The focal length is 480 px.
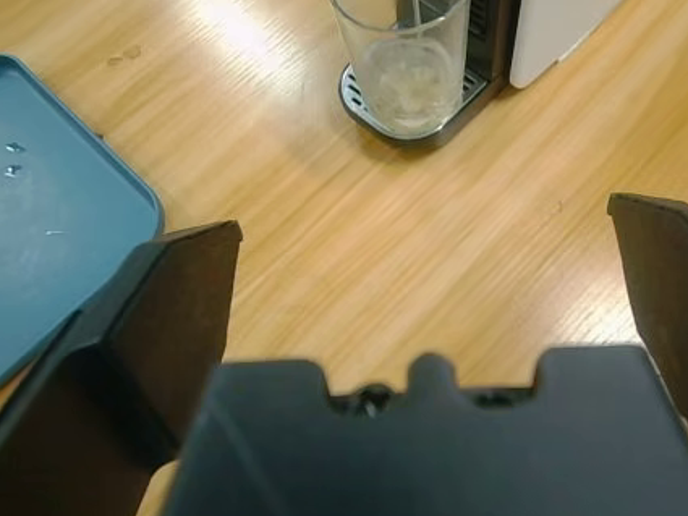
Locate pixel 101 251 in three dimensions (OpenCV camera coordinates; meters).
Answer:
(-0.152, -0.004, 0.333)

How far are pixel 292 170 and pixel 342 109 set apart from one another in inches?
2.31

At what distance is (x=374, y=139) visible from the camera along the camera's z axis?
0.33 m

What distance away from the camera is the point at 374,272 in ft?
0.97

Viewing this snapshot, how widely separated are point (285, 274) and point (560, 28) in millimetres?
236

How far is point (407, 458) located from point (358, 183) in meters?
0.28

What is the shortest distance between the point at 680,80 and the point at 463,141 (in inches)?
6.28

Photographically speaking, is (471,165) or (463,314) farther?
(471,165)

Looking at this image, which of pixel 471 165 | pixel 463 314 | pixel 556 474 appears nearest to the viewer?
pixel 556 474

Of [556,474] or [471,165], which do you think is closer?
[556,474]

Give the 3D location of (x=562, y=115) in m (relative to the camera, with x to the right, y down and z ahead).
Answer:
(0.149, -0.098, 0.311)

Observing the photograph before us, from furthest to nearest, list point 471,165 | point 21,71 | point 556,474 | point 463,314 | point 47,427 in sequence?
point 21,71, point 471,165, point 463,314, point 47,427, point 556,474

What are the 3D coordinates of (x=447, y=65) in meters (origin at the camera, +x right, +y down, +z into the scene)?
(0.055, -0.104, 0.254)

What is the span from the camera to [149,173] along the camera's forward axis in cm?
35.3

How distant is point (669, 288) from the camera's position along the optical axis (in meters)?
0.09

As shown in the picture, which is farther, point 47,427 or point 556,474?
point 47,427

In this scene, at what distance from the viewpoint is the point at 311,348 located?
0.28m

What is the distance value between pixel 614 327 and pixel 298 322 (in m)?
0.18

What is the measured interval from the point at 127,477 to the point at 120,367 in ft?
0.07

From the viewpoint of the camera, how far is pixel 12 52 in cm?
42.3

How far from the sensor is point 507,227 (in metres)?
0.29

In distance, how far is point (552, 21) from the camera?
0.919 ft

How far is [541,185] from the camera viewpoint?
0.29m
